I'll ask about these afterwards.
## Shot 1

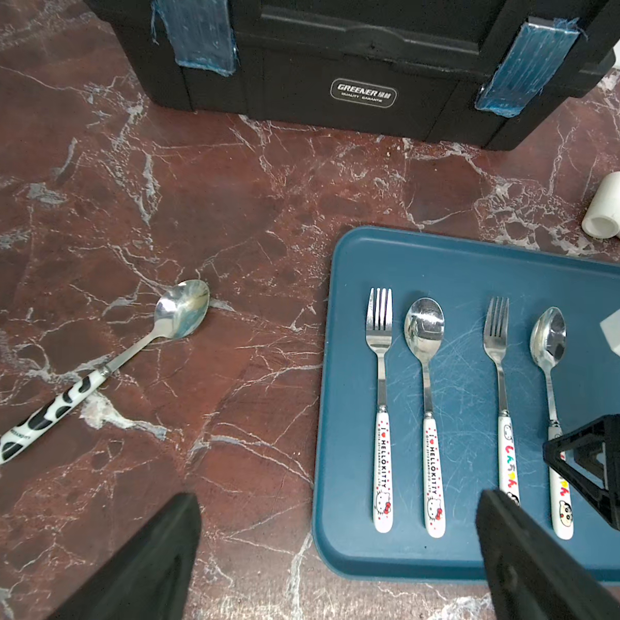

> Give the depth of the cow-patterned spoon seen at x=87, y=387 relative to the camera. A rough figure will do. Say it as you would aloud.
Ten inches.
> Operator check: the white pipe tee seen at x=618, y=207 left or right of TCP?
Right.
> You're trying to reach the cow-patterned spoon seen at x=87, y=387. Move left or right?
Left.
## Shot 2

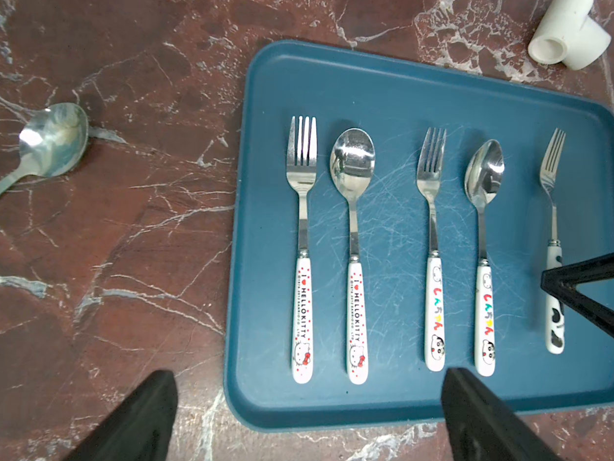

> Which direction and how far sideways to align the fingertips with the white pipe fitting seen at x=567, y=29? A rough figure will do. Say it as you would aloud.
Right: nine inches.
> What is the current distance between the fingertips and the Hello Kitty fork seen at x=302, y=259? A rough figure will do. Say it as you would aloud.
Six inches.
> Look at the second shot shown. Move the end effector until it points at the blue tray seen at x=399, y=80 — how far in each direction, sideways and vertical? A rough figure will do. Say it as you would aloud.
Right: three inches; up: two inches.
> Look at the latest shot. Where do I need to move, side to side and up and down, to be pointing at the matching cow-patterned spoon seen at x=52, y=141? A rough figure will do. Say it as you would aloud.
Left: six inches; up: one inch.
